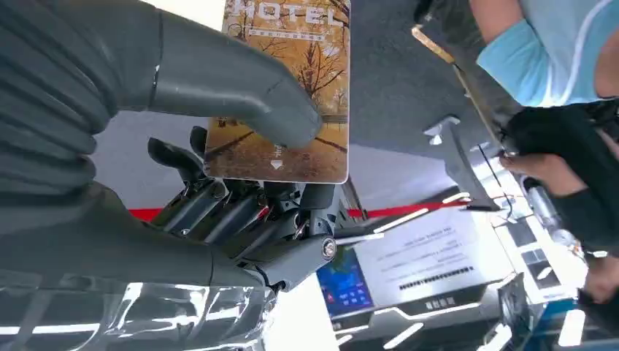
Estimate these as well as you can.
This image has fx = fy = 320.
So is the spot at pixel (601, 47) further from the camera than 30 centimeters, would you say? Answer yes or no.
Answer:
Yes.
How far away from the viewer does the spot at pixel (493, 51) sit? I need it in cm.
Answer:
63.0
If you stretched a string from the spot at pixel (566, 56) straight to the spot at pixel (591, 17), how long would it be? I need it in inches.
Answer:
2.5
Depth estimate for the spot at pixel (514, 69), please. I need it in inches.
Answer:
24.1
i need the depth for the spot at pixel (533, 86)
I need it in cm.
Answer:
60.2
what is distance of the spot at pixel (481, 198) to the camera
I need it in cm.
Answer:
251.7
